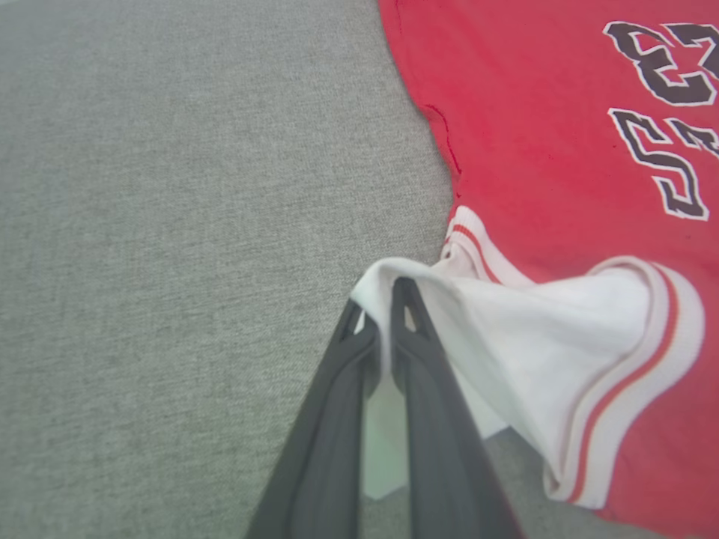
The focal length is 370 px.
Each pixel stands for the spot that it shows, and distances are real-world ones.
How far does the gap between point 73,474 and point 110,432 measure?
0.02 m

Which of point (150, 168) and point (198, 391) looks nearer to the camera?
point (198, 391)

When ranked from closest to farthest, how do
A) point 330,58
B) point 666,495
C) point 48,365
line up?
point 666,495
point 48,365
point 330,58

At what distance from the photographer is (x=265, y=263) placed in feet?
0.48

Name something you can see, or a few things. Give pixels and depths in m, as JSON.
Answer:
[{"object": "garment", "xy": [598, 188], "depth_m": 0.153}]

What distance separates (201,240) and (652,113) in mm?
231

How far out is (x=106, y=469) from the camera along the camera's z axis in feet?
0.40

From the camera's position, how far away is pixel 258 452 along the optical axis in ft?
0.40

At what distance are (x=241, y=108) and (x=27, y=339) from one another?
0.431ft

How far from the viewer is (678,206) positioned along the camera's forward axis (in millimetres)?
145

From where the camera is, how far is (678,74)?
18.6 cm

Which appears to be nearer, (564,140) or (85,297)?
(85,297)

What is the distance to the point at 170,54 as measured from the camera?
218 millimetres

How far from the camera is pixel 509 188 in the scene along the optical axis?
0.15 m

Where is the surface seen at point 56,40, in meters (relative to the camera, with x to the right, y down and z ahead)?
(-0.195, -0.147, 0.240)

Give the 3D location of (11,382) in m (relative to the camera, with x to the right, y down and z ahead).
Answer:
(-0.120, 0.039, 0.135)

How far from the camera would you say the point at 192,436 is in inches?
4.87
